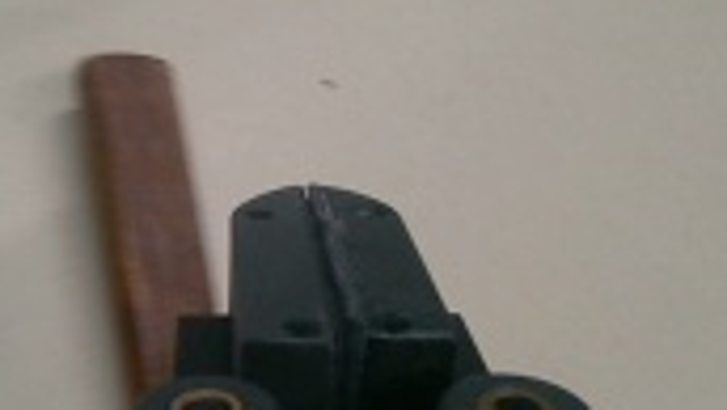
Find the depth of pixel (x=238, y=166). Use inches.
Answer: 6.5
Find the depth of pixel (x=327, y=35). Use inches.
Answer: 7.6
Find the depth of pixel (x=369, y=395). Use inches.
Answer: 3.1
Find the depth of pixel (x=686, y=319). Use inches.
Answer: 7.9
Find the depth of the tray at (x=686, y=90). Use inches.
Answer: 9.7
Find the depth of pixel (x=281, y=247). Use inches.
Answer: 3.6
